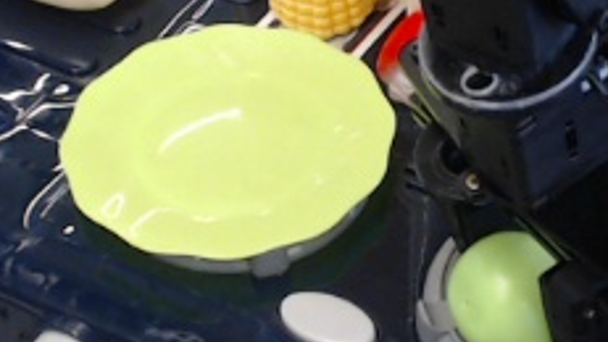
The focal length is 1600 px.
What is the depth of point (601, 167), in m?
0.38
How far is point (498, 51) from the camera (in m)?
0.34
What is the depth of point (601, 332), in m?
0.39
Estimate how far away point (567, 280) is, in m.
0.38
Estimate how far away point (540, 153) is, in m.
0.36
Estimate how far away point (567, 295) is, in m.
0.38
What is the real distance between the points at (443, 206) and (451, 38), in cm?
8.7
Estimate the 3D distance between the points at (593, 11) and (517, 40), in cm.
1.7
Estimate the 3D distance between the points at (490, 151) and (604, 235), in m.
0.03
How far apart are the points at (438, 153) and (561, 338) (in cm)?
5.7
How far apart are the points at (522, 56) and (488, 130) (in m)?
0.03
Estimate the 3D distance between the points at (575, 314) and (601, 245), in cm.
2.0
